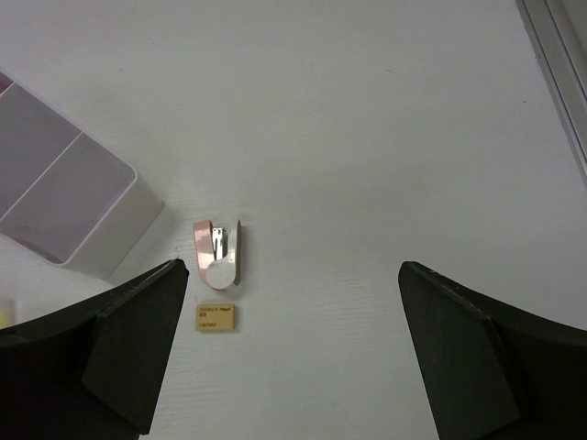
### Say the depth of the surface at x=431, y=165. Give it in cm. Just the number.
36.8

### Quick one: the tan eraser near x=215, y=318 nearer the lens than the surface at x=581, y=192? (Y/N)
Y

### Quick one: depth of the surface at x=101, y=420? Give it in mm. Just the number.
86

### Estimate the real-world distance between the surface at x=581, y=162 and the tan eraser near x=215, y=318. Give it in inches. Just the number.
16.0

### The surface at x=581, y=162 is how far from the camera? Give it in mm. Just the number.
380

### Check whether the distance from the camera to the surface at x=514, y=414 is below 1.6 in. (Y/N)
N

